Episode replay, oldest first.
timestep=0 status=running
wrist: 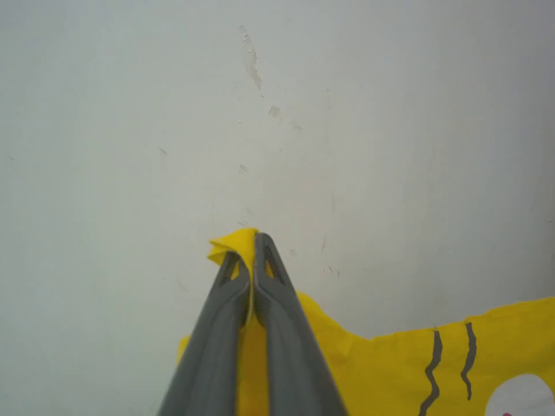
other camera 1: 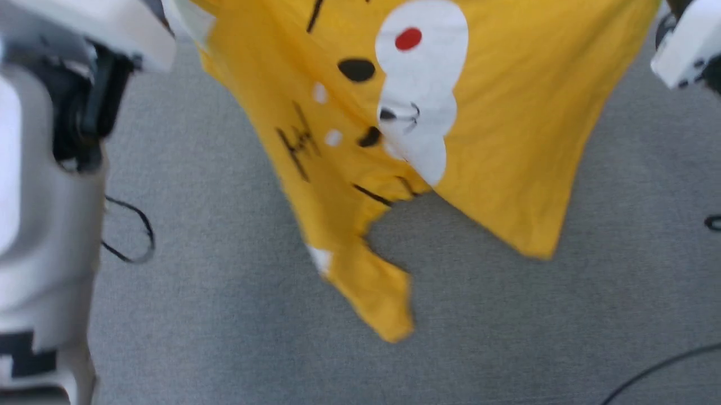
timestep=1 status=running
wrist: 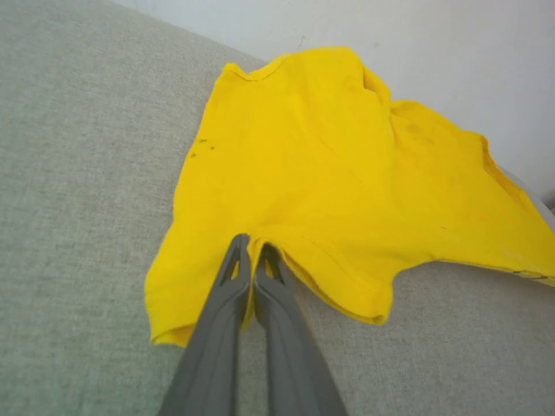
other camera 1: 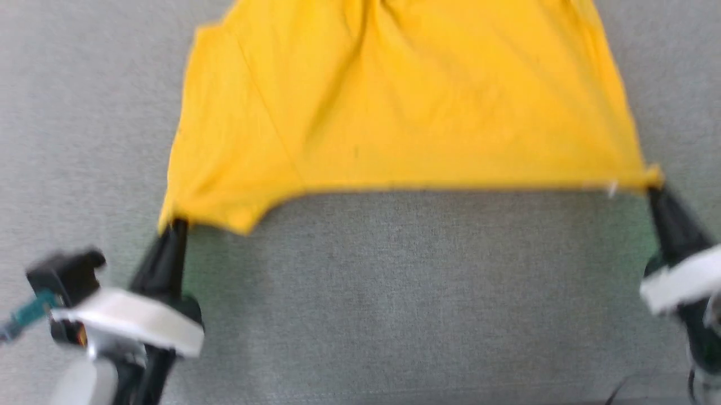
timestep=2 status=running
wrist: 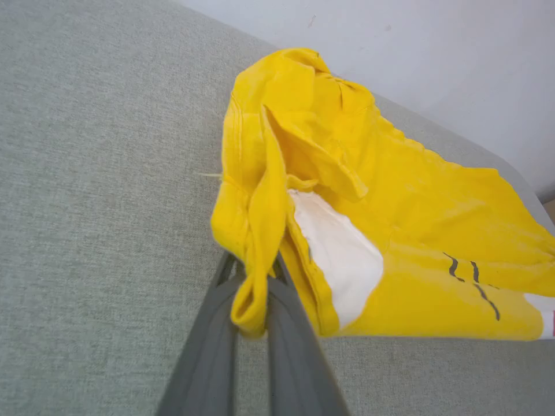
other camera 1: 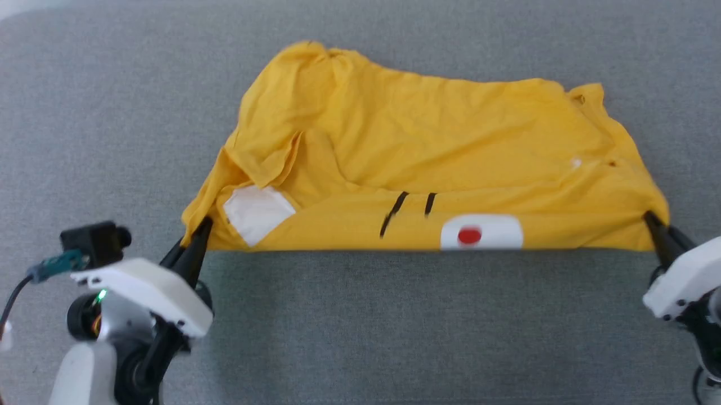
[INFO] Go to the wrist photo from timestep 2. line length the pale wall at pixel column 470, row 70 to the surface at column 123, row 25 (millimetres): 616
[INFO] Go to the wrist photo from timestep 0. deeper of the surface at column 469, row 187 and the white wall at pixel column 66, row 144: surface at column 469, row 187
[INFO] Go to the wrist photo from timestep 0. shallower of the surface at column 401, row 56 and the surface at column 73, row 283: surface at column 73, row 283
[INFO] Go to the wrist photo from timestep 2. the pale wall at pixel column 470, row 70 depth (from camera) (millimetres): 557
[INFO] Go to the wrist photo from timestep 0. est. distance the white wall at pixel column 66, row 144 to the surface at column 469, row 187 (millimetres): 718
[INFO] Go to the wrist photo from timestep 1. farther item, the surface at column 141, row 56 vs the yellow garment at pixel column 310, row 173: surface at column 141, row 56
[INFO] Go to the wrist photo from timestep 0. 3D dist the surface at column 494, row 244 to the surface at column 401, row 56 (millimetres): 463
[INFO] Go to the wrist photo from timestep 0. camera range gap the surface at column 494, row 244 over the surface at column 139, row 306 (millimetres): 196
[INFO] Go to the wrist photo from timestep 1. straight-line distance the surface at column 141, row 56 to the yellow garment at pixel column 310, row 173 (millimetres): 167
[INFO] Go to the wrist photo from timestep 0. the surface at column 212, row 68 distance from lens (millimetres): 401
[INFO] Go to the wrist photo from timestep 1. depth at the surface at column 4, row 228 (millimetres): 105
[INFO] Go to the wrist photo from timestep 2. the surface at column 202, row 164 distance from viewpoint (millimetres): 191
